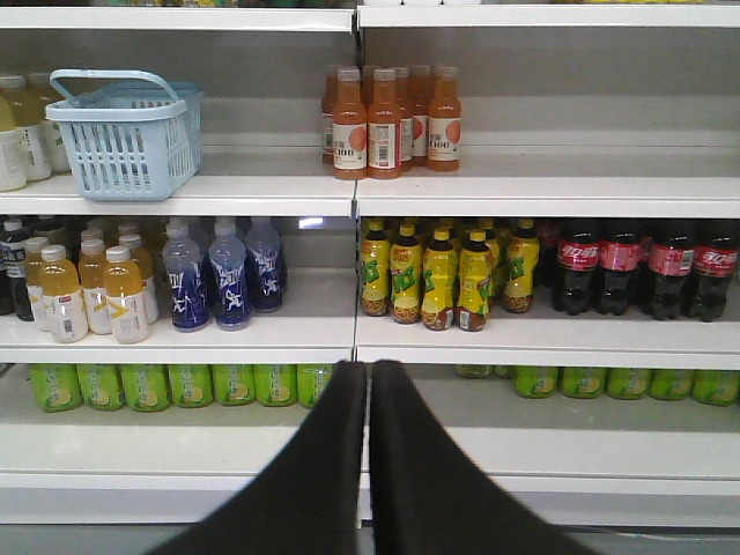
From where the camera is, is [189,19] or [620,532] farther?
[620,532]

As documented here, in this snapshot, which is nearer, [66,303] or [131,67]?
[66,303]

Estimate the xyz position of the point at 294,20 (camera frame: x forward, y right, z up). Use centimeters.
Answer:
(86.9, -11.3, 36.4)

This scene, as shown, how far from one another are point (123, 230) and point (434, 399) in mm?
776

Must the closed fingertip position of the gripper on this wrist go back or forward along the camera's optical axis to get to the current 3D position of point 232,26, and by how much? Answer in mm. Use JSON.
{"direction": "forward", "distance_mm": 750}

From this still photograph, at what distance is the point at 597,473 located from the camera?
1141 mm

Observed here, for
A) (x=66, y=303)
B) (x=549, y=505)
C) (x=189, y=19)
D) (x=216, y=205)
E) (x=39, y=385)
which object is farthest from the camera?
(x=39, y=385)

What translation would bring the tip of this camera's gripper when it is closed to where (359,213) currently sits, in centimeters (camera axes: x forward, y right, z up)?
(86.7, -1.7, 11.1)

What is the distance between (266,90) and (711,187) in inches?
35.51

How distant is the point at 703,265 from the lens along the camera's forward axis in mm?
1138

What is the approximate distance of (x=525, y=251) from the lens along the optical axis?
1.16 m

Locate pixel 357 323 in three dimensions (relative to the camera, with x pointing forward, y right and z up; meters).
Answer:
(1.177, -0.023, -0.130)

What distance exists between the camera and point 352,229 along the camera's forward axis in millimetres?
1378

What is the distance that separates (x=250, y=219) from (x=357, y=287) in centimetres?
30.7

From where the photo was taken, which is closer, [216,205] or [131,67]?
[216,205]

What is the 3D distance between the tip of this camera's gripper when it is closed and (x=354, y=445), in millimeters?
36

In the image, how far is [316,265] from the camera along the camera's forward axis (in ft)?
4.66

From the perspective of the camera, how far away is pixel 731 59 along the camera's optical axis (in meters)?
1.21

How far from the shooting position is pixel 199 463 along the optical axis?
1.17 meters

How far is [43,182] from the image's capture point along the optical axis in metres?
1.06

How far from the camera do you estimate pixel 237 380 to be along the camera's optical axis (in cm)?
130.6

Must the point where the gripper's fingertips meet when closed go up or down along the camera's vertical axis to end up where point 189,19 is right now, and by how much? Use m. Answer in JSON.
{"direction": "up", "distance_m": 0.393}

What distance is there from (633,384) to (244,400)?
893 mm

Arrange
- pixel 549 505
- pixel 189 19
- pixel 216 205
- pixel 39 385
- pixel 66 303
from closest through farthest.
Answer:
pixel 189 19 → pixel 216 205 → pixel 66 303 → pixel 549 505 → pixel 39 385

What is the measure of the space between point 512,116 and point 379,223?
0.41 metres

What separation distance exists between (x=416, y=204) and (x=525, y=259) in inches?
12.34

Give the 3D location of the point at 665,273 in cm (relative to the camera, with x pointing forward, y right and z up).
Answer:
(114.8, 59.2, -2.6)
